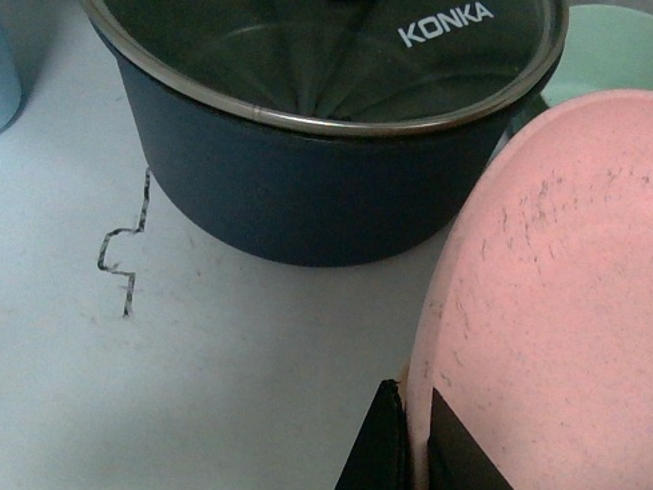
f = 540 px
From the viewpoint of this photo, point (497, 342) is 12.5 cm away.
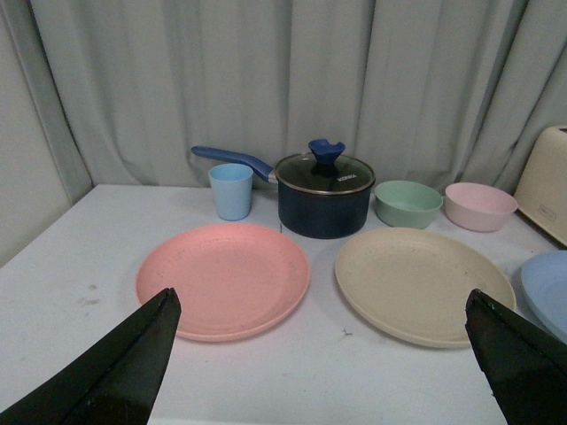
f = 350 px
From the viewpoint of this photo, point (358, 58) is 57.1 cm away.
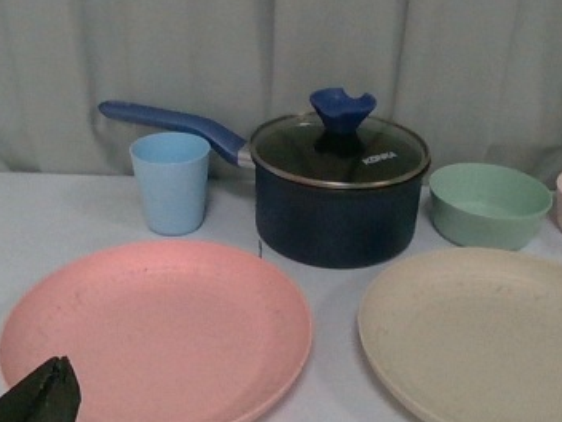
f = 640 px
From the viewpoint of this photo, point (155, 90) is 65.9 cm away.
